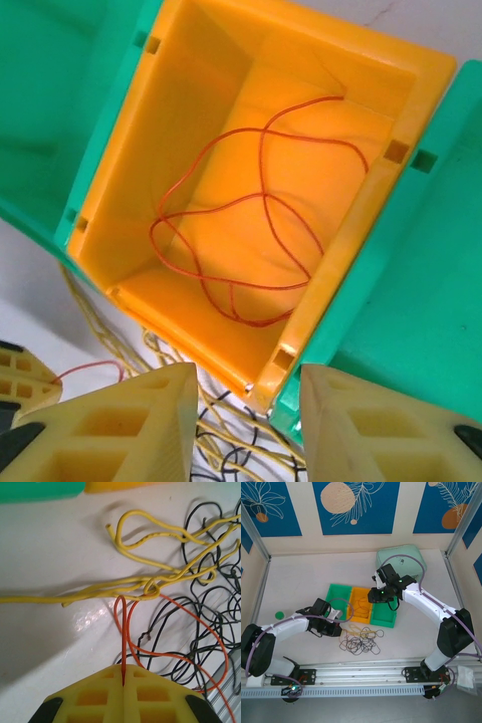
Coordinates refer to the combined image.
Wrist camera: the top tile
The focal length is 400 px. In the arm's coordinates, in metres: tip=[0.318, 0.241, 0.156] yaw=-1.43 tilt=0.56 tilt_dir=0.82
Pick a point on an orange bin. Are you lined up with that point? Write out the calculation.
Orange bin: pixel (345, 70)
Spot straight below the gripper: (306, 323)
Gap right in the image ≈ 0.010 m
Gap up in the image ≈ 0.103 m
Image right, in the arm's axes = (cos(yaw), sin(yaw)) = (cos(-1.43), sin(-1.43)) = (0.140, -0.990)
Image up, in the arm's axes = (-sin(yaw), cos(yaw)) = (0.990, 0.140)
Move = gap right × image right + gap up × image up = 0.010 × (0.140, -0.990) + 0.103 × (0.990, 0.140) = (0.103, 0.005) m
New position = tip + move = (0.318, 0.241) + (0.103, 0.005) = (0.421, 0.246) m
Length of the move = √(0.103² + 0.005²) = 0.103 m
Lined up (within 0.02 m)? 0.103 ≥ 0.02, so no
